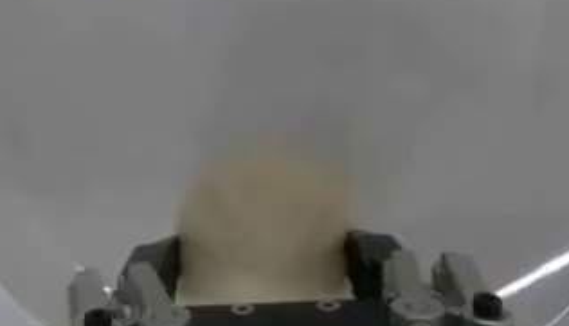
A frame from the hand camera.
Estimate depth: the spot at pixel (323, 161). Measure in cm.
25.0 cm
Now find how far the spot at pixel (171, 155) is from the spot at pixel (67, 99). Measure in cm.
4.8 cm
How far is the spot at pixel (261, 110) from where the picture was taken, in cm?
24.6 cm
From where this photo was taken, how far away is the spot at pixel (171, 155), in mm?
242 mm
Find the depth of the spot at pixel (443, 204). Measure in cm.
25.7 cm
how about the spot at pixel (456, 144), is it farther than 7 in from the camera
Yes
